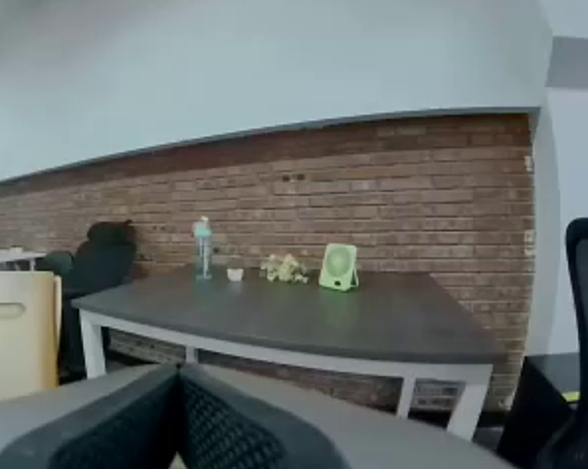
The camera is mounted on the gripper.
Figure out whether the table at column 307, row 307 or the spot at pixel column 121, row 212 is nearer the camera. the table at column 307, row 307
